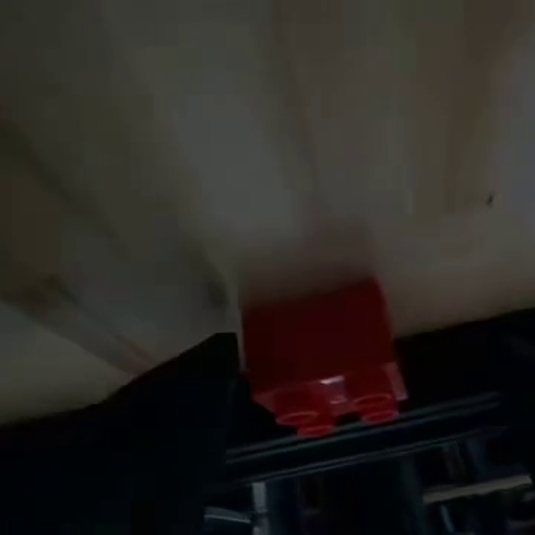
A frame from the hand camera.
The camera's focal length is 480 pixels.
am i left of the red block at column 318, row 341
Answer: No
